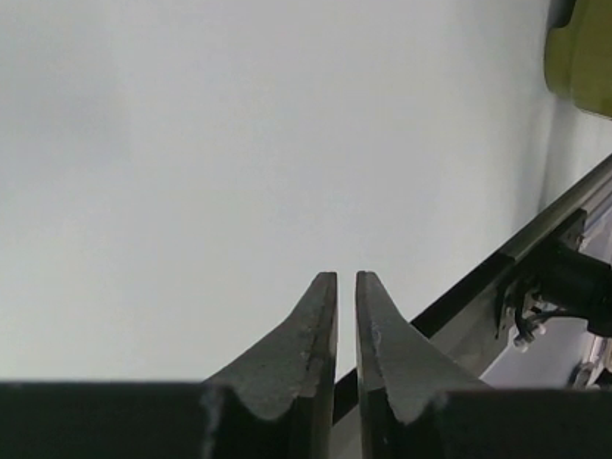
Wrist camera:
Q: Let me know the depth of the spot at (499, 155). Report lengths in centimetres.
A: 44.9
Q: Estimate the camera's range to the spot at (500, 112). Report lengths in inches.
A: 16.7
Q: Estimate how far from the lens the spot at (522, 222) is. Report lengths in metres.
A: 0.540
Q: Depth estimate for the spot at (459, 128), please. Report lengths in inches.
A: 15.3
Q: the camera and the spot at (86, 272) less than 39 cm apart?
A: Yes.
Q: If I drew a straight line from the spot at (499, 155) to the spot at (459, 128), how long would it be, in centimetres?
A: 7.9
